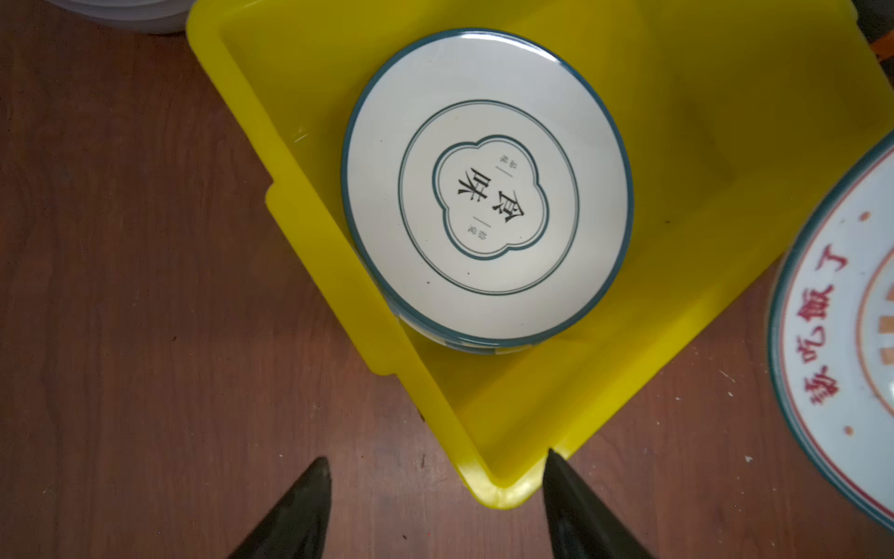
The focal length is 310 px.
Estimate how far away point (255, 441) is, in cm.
20.7
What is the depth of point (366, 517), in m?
0.216
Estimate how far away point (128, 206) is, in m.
0.205
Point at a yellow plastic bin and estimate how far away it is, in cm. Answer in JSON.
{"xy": [746, 96], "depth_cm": 27.1}
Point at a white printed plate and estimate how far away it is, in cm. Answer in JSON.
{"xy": [489, 187], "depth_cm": 21.8}
